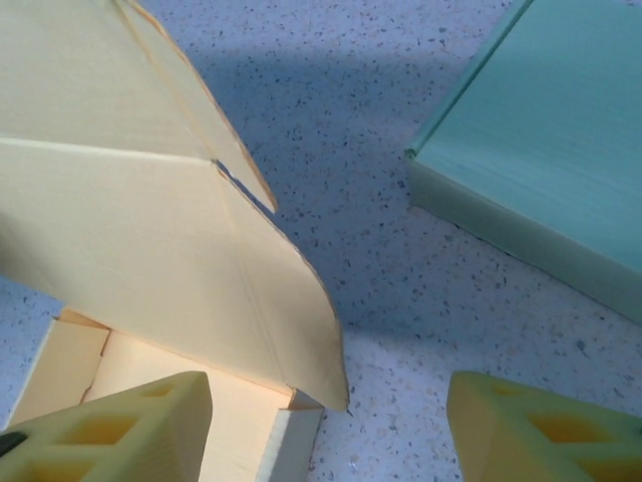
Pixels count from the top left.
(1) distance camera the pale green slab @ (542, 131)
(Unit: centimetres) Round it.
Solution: 16
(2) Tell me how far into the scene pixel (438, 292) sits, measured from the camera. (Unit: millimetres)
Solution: 189
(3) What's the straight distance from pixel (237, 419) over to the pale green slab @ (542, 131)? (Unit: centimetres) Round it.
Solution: 19
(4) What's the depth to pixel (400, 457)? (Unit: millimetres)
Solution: 172
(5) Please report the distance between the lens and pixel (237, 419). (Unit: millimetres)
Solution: 200
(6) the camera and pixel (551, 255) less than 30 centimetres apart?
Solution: Yes
